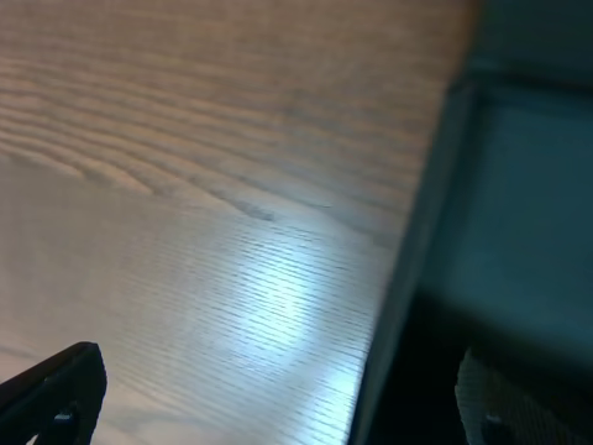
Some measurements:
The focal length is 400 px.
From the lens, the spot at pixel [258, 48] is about 9.5 in away.
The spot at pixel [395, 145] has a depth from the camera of 9.2 in.
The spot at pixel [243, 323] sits 11.4 in from the camera.
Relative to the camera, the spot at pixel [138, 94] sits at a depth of 10.7 in.
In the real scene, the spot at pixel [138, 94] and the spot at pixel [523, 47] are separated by 9.1 in, point to point.
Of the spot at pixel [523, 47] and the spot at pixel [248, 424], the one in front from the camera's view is the spot at pixel [523, 47].
